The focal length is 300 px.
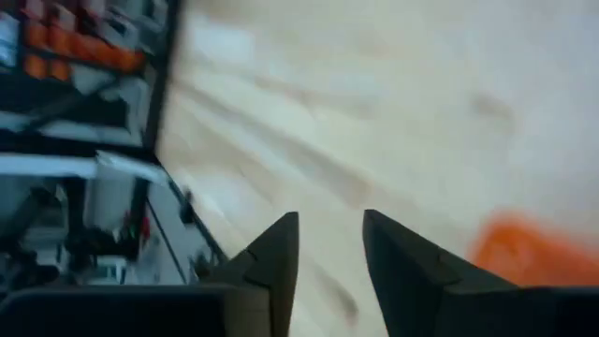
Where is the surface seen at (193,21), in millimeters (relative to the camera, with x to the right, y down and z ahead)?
(-198, -273, 551)

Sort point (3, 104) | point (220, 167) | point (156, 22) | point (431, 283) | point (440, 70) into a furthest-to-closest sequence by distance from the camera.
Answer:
point (3, 104)
point (156, 22)
point (220, 167)
point (440, 70)
point (431, 283)

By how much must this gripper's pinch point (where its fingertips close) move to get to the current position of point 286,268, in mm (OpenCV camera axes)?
(-14, 5, -35)

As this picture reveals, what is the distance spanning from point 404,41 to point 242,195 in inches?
10.52

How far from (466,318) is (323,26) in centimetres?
29.0

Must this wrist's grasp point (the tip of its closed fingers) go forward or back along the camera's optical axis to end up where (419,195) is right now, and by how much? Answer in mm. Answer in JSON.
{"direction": "forward", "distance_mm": 103}

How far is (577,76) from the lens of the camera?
15.0 cm

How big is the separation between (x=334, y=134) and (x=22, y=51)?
276.9 centimetres

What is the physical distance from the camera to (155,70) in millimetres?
637

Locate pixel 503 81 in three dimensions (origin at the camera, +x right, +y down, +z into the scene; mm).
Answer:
(117, -52, 174)

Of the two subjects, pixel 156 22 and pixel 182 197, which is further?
pixel 156 22

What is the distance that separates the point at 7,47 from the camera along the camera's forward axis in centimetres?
204.2

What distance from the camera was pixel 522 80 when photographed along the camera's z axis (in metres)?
0.167

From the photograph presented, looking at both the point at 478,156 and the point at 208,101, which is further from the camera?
the point at 208,101

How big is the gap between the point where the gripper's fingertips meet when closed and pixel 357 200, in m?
0.151

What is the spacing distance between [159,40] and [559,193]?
0.683m

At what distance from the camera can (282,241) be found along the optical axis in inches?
3.11

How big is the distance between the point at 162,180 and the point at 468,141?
619 mm

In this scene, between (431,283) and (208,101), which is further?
(208,101)

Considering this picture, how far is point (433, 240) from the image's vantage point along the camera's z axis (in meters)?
0.204

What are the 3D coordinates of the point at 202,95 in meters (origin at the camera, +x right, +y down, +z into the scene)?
(-0.166, -0.128, 0.509)

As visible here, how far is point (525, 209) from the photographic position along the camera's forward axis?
6.48 inches

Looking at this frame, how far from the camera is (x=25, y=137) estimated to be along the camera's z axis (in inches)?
21.34

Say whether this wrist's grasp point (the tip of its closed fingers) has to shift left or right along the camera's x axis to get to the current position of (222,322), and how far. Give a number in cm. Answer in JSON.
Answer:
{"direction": "left", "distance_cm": 2.0}

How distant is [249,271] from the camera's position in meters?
0.063

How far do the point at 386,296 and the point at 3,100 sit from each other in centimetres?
405.5

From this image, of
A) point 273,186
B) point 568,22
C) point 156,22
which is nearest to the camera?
point 568,22
